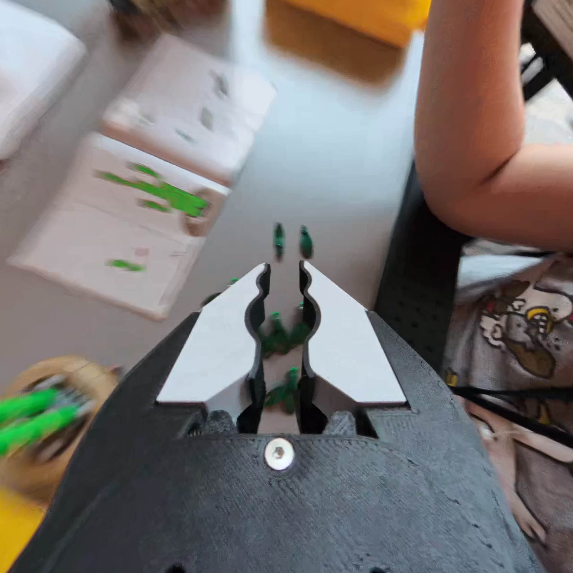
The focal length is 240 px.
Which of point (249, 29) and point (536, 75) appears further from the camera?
point (536, 75)

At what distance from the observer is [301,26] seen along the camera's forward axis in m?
0.404

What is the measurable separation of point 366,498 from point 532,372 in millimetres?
310

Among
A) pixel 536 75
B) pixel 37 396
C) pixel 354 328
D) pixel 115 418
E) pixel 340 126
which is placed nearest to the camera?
pixel 115 418

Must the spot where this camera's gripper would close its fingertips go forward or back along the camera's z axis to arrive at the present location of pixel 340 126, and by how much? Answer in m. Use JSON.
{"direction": "forward", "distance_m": 0.223}

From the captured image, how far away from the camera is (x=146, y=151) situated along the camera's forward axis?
322 millimetres

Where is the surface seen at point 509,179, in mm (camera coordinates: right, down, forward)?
(233, -112, 252)

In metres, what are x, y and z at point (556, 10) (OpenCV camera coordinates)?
(0.465, -0.476, 0.414)

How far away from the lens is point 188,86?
351 mm

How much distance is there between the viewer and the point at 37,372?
216 mm

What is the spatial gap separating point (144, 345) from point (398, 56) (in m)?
0.612

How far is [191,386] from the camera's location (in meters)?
0.068

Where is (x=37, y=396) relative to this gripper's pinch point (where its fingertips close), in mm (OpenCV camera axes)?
(-208, 107, 49)

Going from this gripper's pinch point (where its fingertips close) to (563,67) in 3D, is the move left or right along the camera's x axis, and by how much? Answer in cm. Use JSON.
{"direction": "right", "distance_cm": 49.1}

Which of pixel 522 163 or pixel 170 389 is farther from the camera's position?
pixel 522 163

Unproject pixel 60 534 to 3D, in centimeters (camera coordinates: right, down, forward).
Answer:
(-4.1, 4.5, 4.3)

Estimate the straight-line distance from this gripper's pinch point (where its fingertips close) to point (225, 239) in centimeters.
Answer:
18.8

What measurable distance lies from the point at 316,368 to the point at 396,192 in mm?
373

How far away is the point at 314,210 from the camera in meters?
0.342

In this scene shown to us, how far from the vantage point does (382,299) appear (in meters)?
0.313

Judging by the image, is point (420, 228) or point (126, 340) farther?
point (420, 228)

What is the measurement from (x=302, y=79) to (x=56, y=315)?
47.7cm

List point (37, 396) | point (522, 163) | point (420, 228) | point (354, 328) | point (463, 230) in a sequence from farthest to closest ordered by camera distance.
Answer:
point (420, 228) → point (463, 230) → point (522, 163) → point (37, 396) → point (354, 328)

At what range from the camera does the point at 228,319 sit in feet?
0.300

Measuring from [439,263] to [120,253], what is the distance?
0.414 meters

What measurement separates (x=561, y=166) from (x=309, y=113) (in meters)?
0.309

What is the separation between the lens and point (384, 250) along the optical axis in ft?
1.125
